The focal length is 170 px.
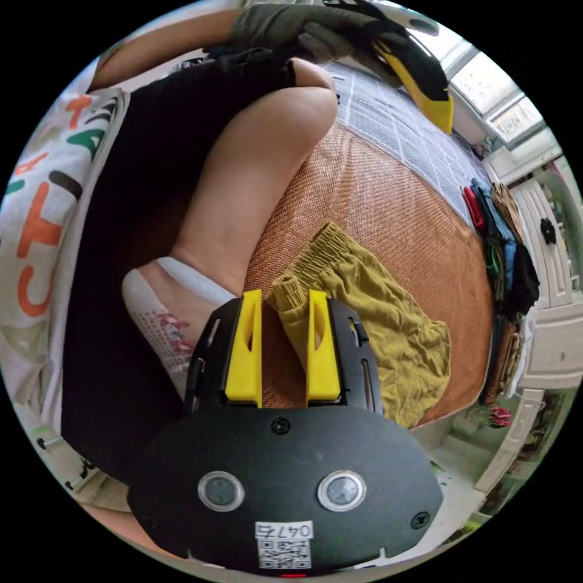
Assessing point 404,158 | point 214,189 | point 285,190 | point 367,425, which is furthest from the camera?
point 404,158

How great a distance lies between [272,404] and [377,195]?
422 millimetres

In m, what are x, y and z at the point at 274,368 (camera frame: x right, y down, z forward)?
(-0.024, 0.096, 0.209)

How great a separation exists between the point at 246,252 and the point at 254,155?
11.9 centimetres

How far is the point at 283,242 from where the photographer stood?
22.9 centimetres

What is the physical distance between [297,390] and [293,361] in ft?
0.143

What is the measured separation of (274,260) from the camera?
0.223 metres

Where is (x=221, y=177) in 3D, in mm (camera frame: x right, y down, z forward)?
(-80, -131, 153)

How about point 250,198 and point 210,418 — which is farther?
point 250,198

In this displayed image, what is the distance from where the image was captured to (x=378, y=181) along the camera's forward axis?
305 millimetres

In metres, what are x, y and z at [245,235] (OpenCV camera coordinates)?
(-0.056, -0.069, 0.188)

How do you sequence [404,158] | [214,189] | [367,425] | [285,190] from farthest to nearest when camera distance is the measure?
[404,158], [285,190], [214,189], [367,425]

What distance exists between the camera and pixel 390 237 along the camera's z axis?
293 mm

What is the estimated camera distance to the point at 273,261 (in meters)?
0.223

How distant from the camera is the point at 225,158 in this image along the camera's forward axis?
0.146 metres

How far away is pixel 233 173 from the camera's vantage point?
0.157m

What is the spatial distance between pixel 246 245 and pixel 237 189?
0.218 feet

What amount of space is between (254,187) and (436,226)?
1.564 feet

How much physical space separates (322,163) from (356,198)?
3.68 inches

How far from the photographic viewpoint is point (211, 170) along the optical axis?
0.486ft

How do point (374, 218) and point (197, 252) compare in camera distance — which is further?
point (374, 218)

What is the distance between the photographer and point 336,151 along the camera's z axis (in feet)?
0.913
